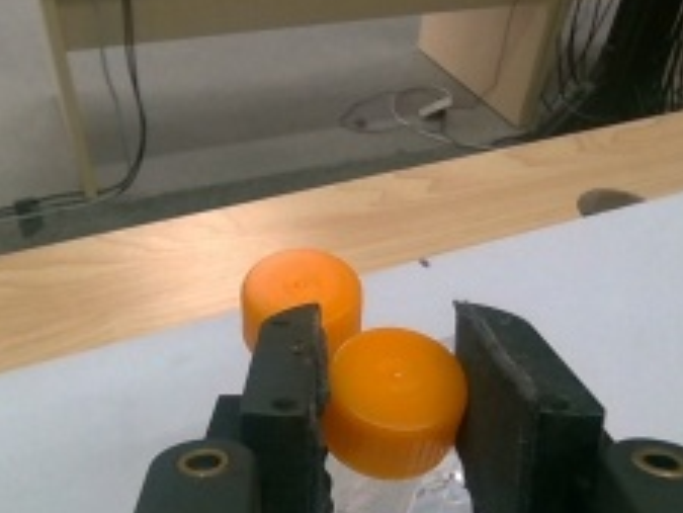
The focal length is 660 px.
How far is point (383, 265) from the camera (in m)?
0.340
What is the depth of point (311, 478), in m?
0.074
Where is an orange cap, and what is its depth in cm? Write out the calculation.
Pixel: (396, 405)
Opposite edges: (386, 478), (404, 331)
Size in pixels = √((404 − 386)² + (478 − 331)²) = 148 px
Physical size ≈ 2.0 cm
Distance from the camera = focal length × physical size / size in pixels = 660 × 2.0 / 148 = 8.9 cm
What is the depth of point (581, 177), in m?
0.408
